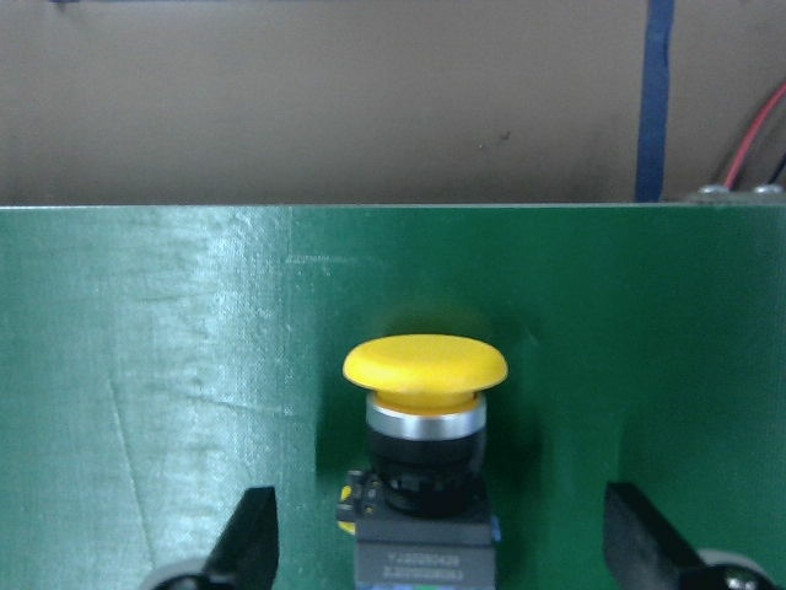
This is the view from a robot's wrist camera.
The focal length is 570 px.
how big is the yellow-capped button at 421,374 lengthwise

around 43 mm

